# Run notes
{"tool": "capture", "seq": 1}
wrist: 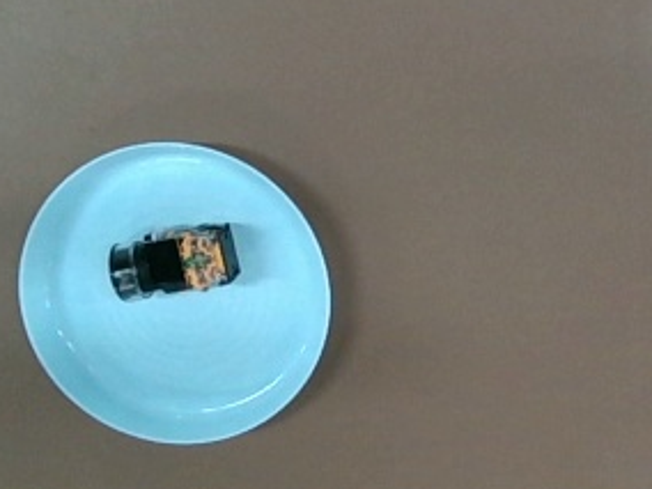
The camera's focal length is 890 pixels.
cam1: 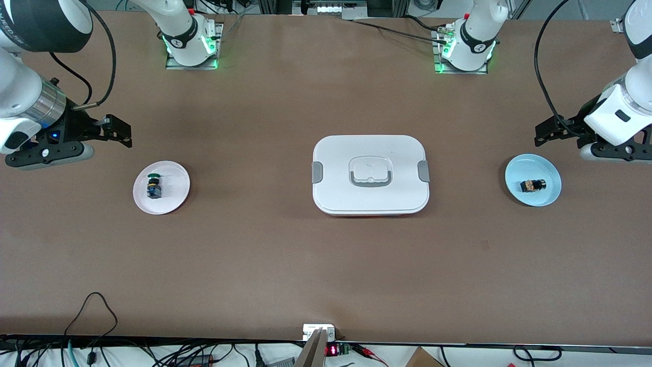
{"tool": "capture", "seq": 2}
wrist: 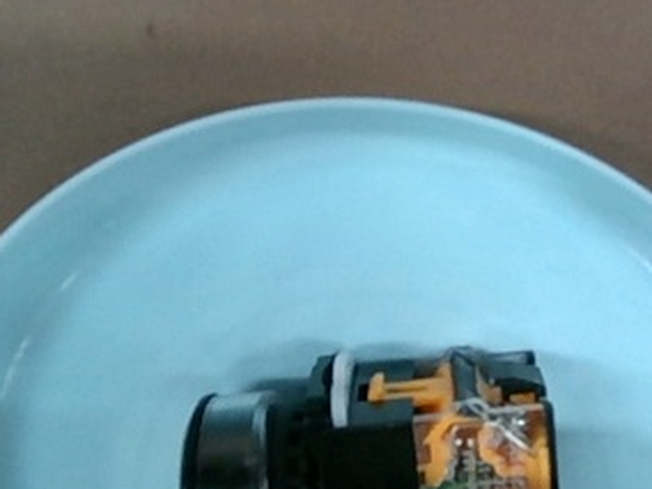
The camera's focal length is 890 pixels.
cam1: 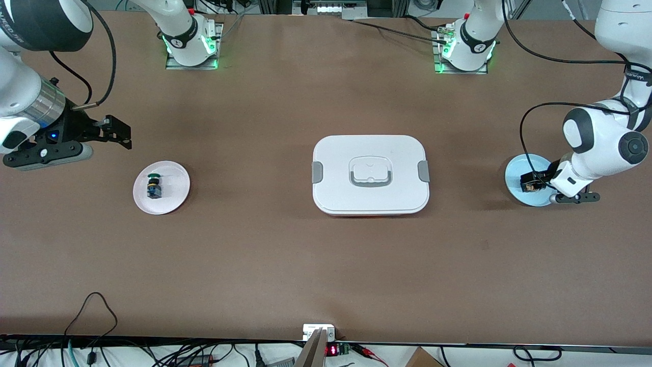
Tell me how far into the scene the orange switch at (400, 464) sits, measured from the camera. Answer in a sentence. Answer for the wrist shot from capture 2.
I'd estimate 159 mm.
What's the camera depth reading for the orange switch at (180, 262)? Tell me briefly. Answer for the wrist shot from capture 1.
531 mm, roughly.
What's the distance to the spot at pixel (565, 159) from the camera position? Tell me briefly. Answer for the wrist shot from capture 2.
159 mm or so.
